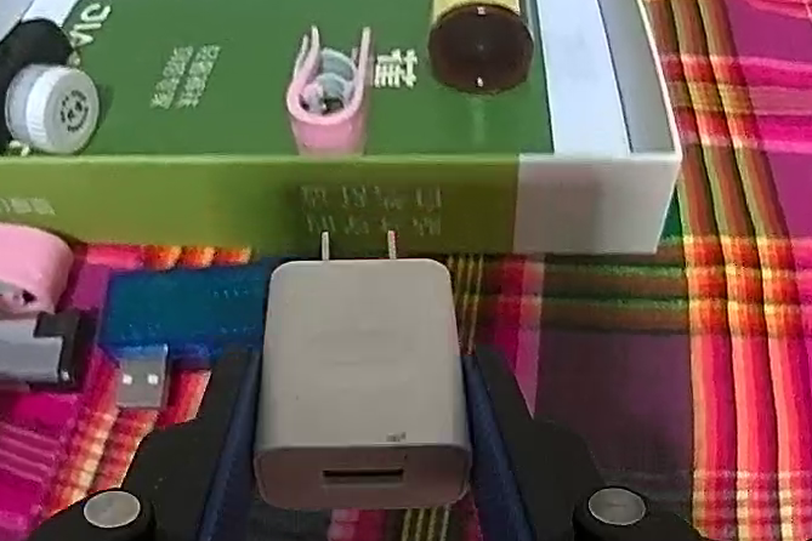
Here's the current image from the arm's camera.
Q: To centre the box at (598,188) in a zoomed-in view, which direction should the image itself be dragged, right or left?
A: left
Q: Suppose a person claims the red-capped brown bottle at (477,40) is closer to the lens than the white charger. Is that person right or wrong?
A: wrong
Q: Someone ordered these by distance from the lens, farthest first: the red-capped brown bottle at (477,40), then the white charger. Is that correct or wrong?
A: correct
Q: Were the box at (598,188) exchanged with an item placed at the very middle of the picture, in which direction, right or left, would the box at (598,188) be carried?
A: left
